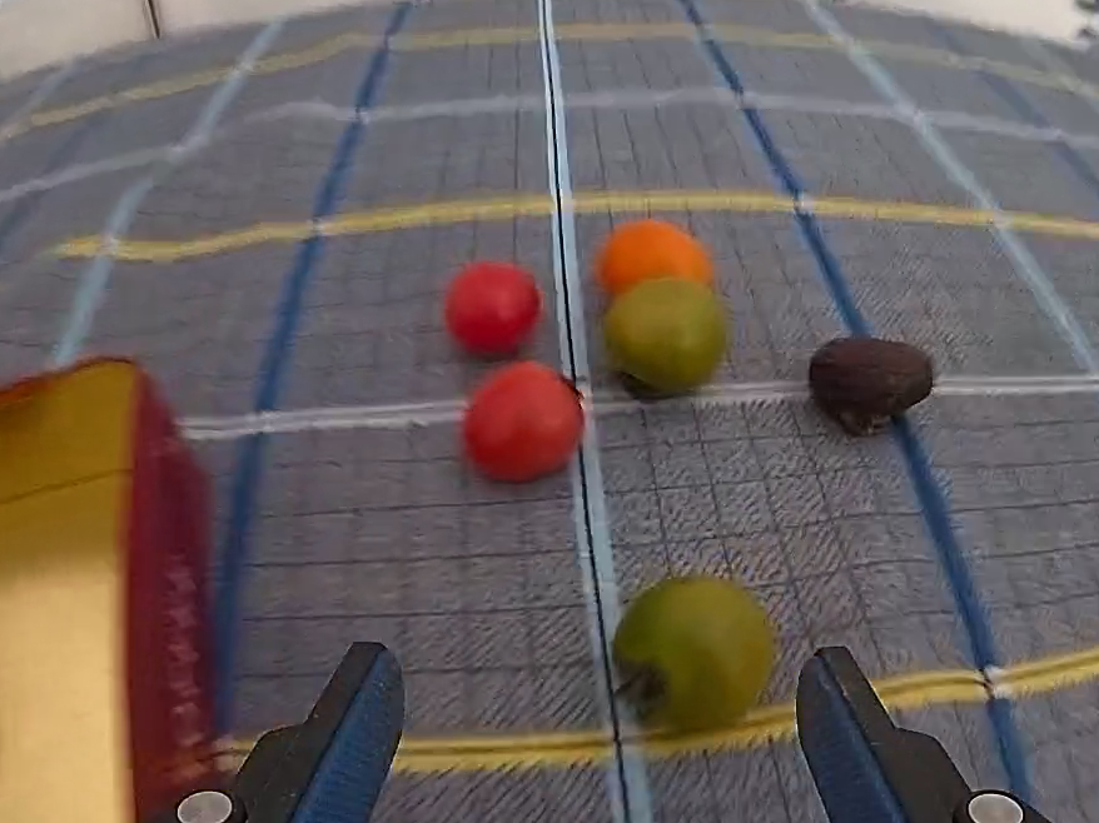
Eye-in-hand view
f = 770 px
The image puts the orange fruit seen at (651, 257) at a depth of 24.5 centimeters.
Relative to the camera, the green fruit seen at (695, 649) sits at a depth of 15.9 centimeters.
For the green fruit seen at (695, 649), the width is 3.7 centimeters.
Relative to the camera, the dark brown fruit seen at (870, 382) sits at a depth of 22.0 centimeters.
